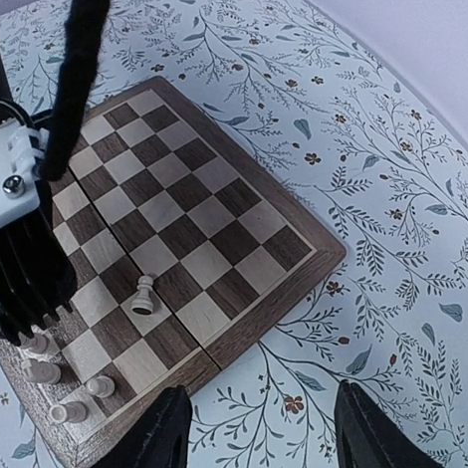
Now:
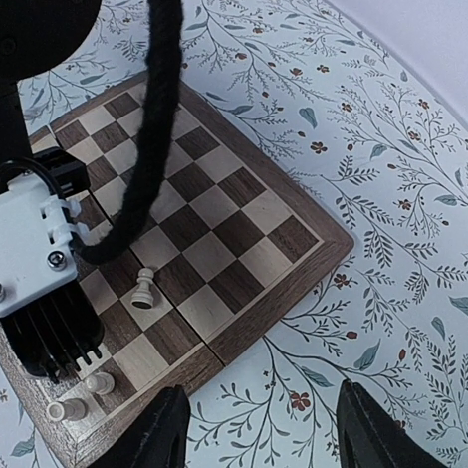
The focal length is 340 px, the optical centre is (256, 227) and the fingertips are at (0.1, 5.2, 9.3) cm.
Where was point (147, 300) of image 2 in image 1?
[147, 306]
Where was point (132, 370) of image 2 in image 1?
[132, 374]
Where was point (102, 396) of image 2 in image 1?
[102, 399]
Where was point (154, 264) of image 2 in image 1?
[154, 272]
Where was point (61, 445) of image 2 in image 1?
[62, 447]
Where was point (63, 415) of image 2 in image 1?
[65, 417]
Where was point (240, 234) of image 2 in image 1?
[236, 243]
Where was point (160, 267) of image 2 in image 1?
[159, 274]
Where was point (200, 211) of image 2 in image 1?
[198, 221]
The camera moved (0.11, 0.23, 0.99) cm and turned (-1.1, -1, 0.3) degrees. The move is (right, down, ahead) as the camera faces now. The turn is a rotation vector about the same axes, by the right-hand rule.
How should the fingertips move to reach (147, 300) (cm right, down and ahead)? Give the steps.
In image 1: (147, 306)
Lens distortion: small
Corrected for the turn = (147, 306) rotated by (1.1, 1, -0.3) degrees = (154, 299)
Shift in x = 154 - 147 = 7 px, too small to triangulate
Estimated depth ≈ 21.8 cm
Right of the camera ≈ -7.4 cm
Down from the camera ≈ 4.9 cm
From the fingertips = (right, down, depth) - fingertips = (-7.4, 4.9, 21.8) - (0.1, 5.2, 9.3) = (-7.5, -0.3, 12.5) cm
Would closing now pinch that exact spot? no
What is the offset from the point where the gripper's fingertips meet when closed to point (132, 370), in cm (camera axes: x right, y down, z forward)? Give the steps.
In image 1: (132, 374)
Lens distortion: too large to triangulate
Estimated depth ≈ 20.8 cm
Right of the camera ≈ -8.4 cm
Down from the camera ≈ 9.8 cm
From the fingertips = (right, down, depth) - fingertips = (-8.4, 9.8, 20.8) - (0.1, 5.2, 9.3) = (-8.5, 4.6, 11.5) cm
Would closing now pinch that exact spot? no
